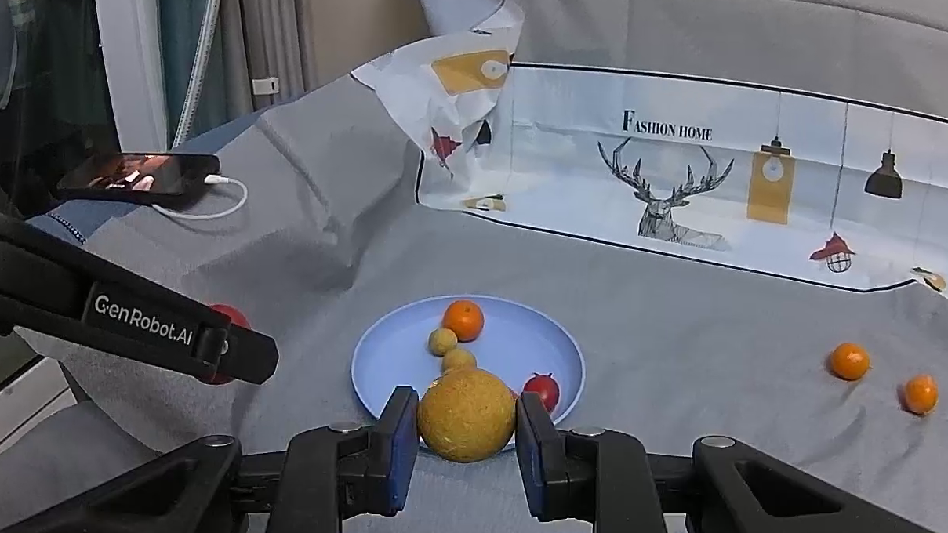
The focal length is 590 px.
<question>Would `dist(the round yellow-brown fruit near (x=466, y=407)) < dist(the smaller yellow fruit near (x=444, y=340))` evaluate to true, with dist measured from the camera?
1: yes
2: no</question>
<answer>1</answer>
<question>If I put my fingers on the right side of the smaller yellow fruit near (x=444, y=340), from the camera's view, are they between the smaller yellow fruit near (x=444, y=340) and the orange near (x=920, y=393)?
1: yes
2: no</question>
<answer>1</answer>
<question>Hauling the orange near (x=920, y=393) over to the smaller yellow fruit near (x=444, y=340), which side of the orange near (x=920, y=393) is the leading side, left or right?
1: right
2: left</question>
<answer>2</answer>
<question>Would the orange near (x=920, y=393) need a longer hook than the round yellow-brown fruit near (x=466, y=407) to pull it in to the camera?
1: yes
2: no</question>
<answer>1</answer>
